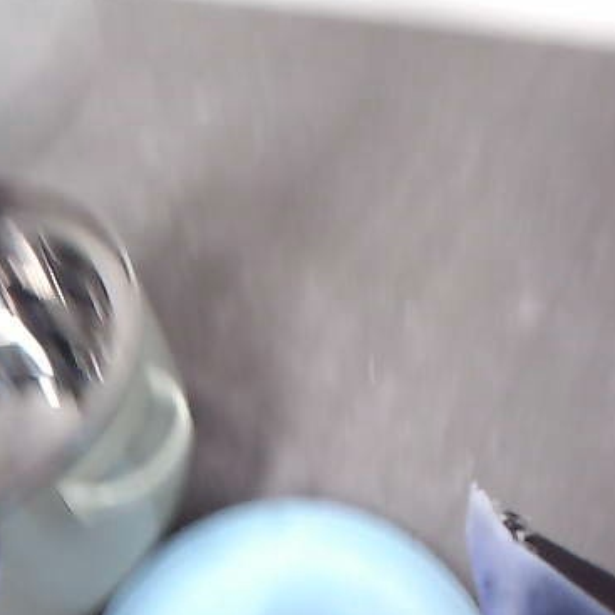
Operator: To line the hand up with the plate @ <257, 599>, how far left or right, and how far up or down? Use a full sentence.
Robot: In the plane normal to the approach direction, the tool must move to align with the plate @ <257, 599> by 11 millimetres right and 183 millimetres down.
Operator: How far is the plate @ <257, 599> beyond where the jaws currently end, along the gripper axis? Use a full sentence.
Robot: The fingertips would come level with the plate @ <257, 599> after a forward move of 217 millimetres.
